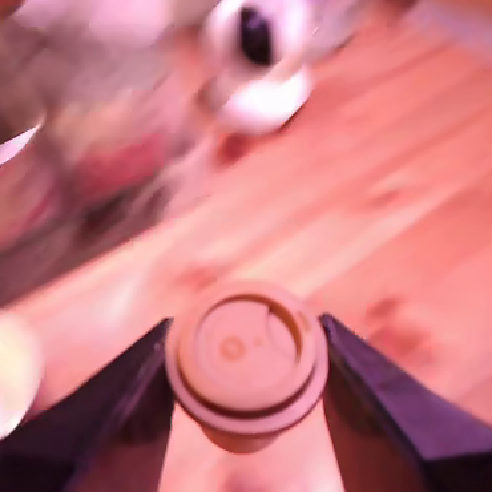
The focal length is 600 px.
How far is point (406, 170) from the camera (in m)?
0.491
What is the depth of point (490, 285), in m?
0.399
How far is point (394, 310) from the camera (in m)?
0.388
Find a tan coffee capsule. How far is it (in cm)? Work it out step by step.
Pixel: (245, 362)
Edges: (186, 409), (311, 312)
Apparent span = sqrt((311 - 186)^2 + (409 - 312)^2) = 158 px
Real span: about 2.8 cm
Depth = focal length * real span / apparent span = 600 * 2.8 / 158 = 10.6 cm
